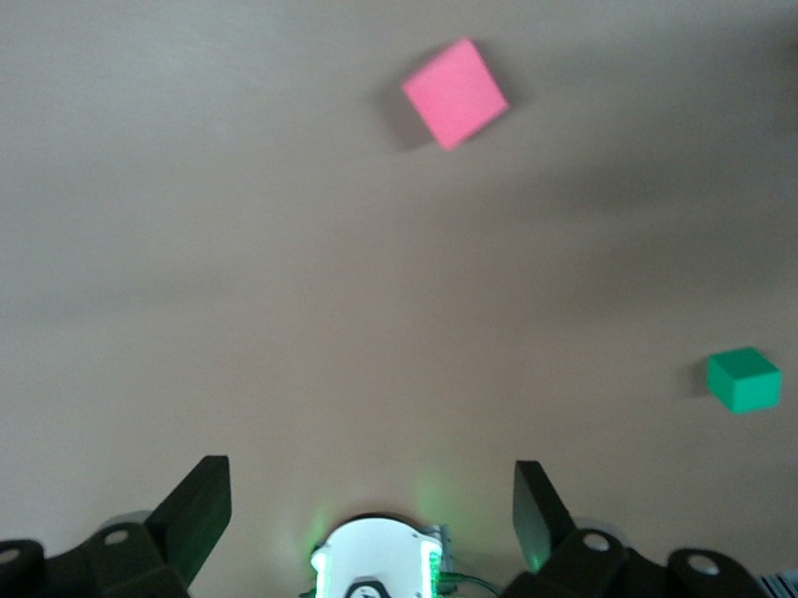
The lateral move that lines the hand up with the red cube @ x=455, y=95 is 5.1 cm right.
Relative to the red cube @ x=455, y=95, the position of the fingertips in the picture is lower.
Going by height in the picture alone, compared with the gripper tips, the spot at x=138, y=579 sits lower.
